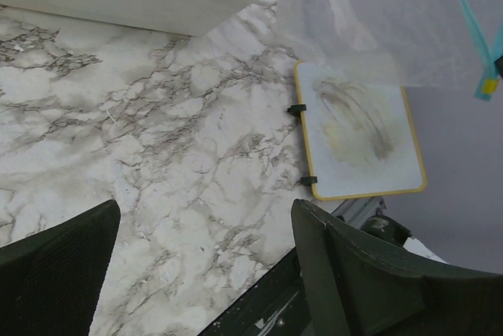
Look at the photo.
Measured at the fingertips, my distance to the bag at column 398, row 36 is 30 centimetres.
